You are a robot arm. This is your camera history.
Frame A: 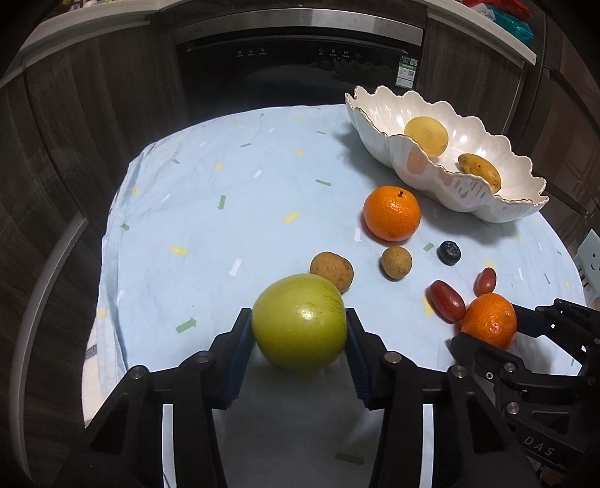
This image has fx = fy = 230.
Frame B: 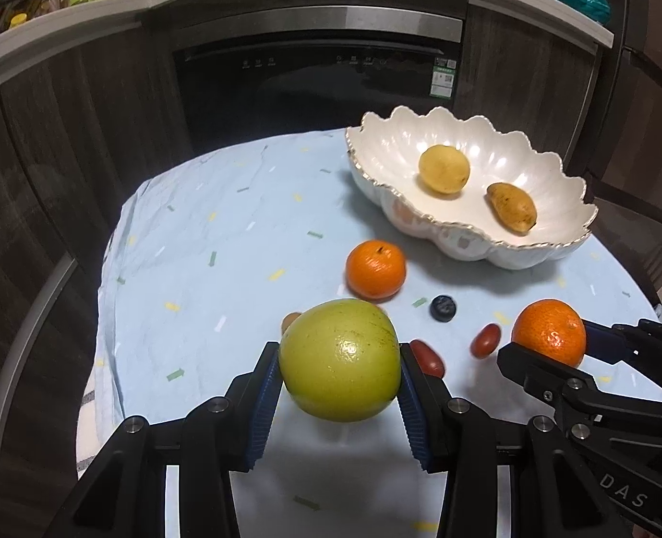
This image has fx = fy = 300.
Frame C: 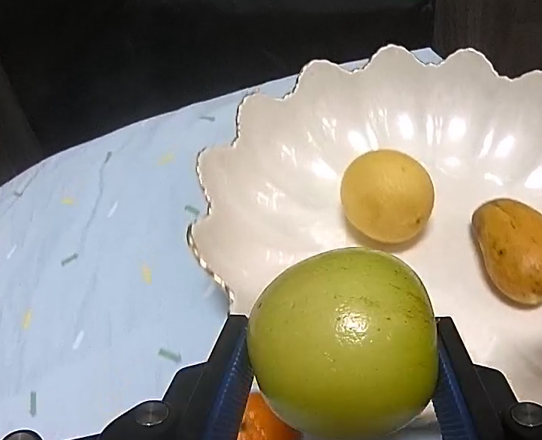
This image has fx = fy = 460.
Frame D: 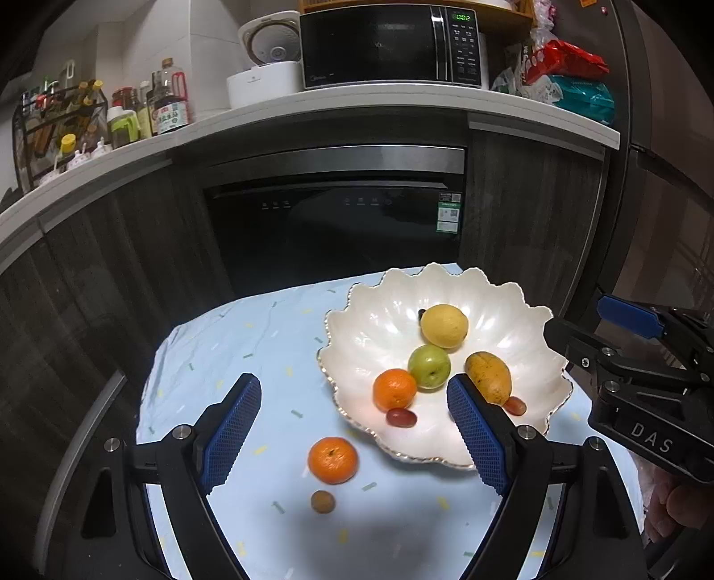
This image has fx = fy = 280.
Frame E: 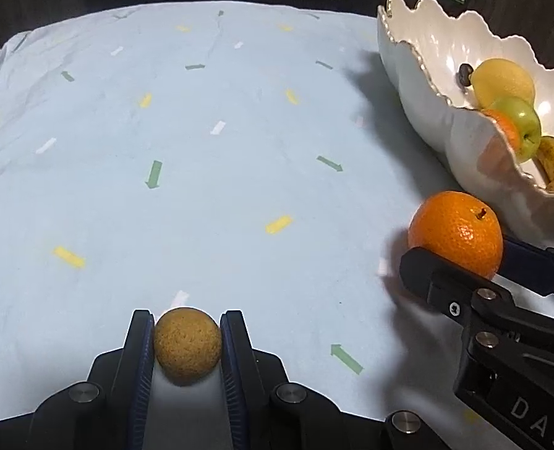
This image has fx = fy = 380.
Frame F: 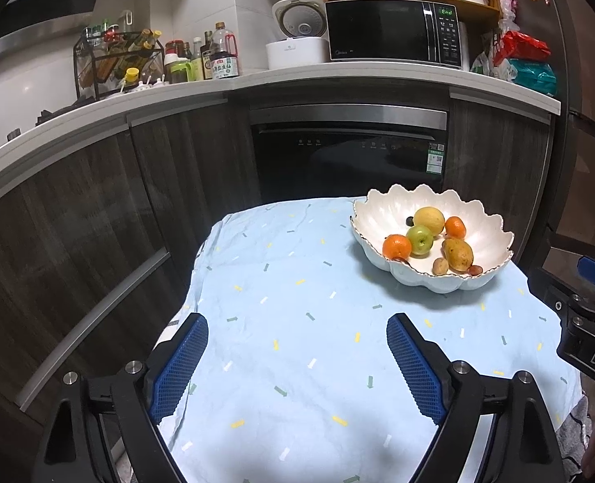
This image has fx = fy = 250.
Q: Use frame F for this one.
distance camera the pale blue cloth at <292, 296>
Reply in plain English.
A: The estimated depth of the pale blue cloth at <292, 296> from the camera is 345mm.
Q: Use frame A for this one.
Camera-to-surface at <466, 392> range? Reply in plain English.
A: The camera depth at the surface at <466, 392> is 52mm.
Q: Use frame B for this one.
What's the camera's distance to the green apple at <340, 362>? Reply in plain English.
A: From where the picture was taken, the green apple at <340, 362> is about 90mm away.
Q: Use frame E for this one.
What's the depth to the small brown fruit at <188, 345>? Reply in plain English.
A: The distance from the camera to the small brown fruit at <188, 345> comes out to 104mm.
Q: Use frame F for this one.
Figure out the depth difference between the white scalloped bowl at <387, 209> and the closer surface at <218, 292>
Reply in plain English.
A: The camera's distance to the white scalloped bowl at <387, 209> is greater than its distance to the surface at <218, 292> by 108mm.
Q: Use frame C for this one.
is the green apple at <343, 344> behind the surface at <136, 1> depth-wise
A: No.
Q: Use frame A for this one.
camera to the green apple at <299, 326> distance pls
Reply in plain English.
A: The distance from the camera to the green apple at <299, 326> is 90mm.
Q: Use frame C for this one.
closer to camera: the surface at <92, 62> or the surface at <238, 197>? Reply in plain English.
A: Weighing the surface at <92, 62> against the surface at <238, 197> for camera distance, the nearer is the surface at <238, 197>.
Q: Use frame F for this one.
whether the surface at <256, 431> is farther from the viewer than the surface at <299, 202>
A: No.
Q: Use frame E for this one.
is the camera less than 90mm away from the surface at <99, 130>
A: No.
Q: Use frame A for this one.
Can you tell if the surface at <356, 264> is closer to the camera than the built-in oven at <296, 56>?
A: Yes.
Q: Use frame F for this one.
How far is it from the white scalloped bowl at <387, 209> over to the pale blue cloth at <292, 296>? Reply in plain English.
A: The segment joining the white scalloped bowl at <387, 209> and the pale blue cloth at <292, 296> has a length of 258mm.
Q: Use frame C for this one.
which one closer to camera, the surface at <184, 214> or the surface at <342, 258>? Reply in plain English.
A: From the camera's viewpoint, the closer of the surface at <184, 214> and the surface at <342, 258> is the surface at <342, 258>.
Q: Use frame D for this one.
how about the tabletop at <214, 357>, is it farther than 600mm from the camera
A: No.
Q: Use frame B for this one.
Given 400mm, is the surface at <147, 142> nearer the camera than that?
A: No.
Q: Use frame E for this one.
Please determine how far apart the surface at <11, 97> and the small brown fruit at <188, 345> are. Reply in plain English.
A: The small brown fruit at <188, 345> lies at a distance from the surface at <11, 97> of about 199mm.
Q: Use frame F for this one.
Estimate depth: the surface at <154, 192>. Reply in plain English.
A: The surface at <154, 192> has a depth from the camera of 523mm.
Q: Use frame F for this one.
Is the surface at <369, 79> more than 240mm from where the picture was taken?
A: Yes.
